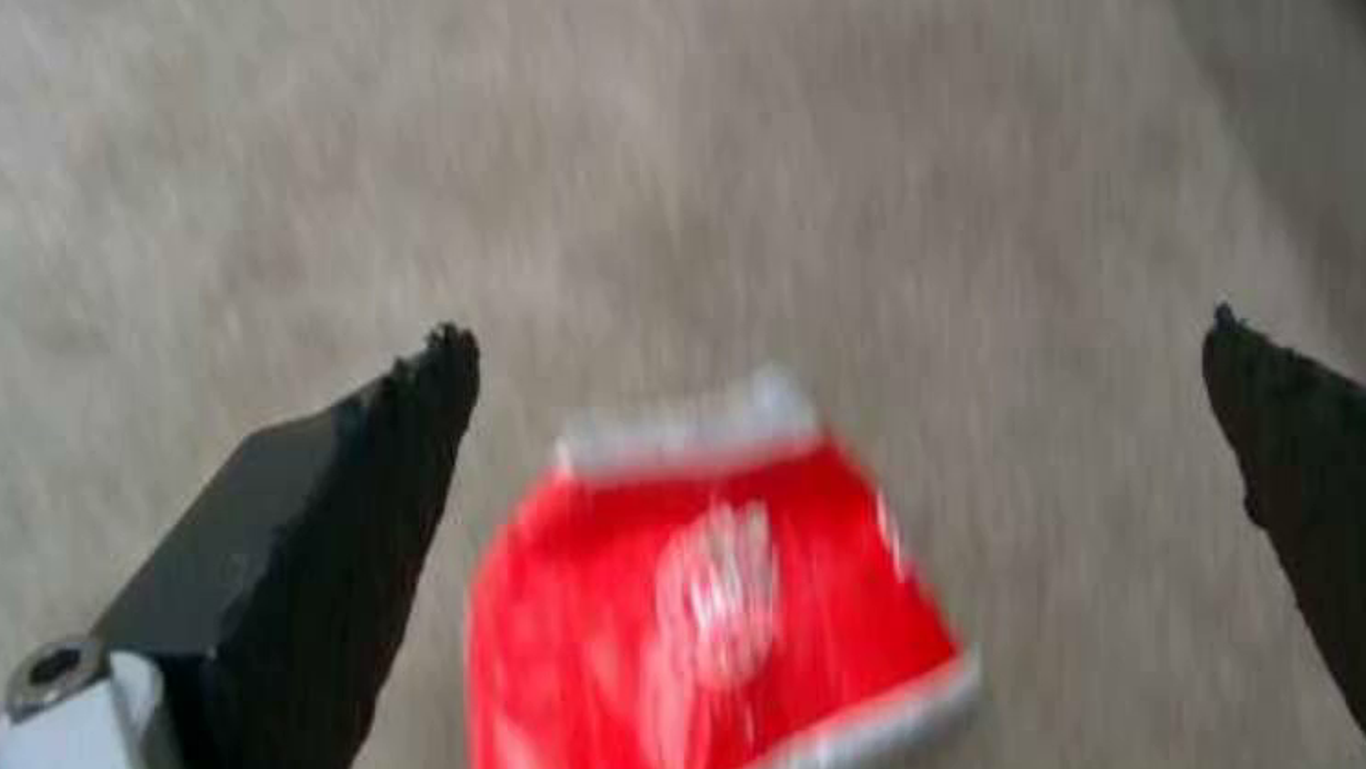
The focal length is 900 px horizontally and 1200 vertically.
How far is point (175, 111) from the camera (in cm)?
45.9
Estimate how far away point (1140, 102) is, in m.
0.519
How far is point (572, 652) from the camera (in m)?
0.270
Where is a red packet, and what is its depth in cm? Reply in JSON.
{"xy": [708, 631], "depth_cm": 28.0}
